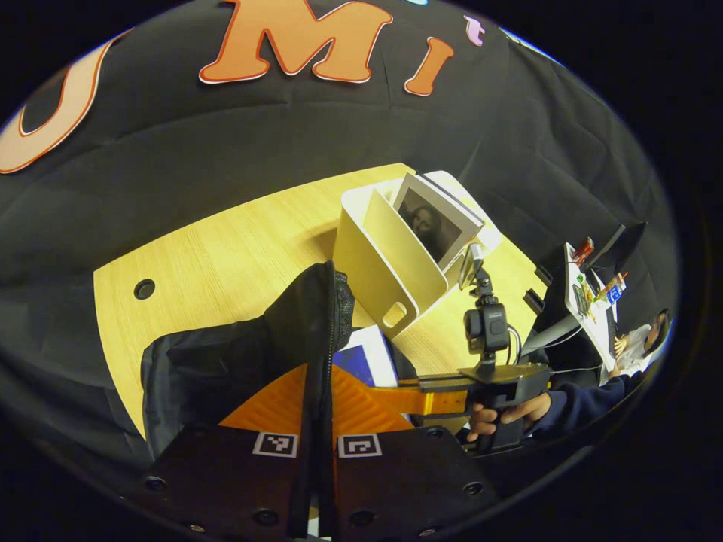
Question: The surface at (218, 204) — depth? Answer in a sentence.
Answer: Along the camera's viewing axis, the surface at (218, 204) is 502 millimetres out.

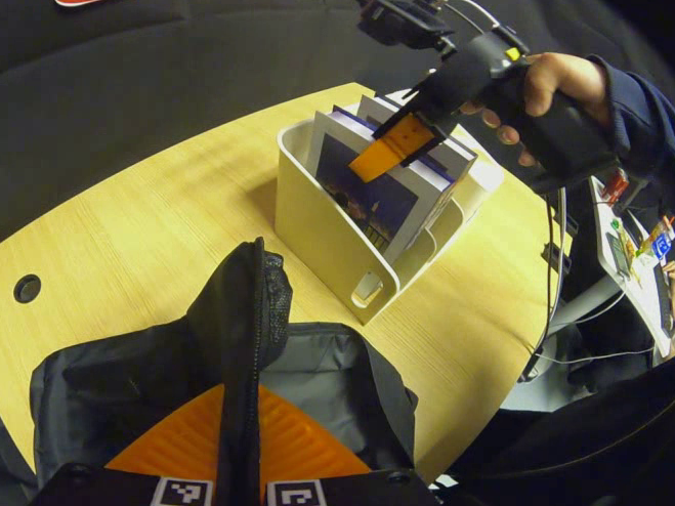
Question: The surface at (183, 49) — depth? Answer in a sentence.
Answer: Along the camera's viewing axis, the surface at (183, 49) is 378 millimetres out.

